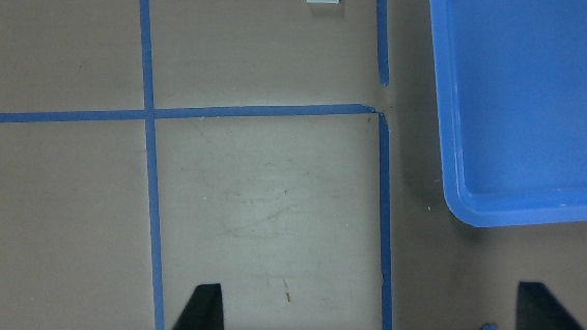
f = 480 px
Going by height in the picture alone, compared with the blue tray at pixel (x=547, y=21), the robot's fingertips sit lower.
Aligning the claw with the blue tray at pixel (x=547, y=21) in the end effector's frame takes 0.192m to the right and 0.114m up.
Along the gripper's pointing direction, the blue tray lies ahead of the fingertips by 0.324m.
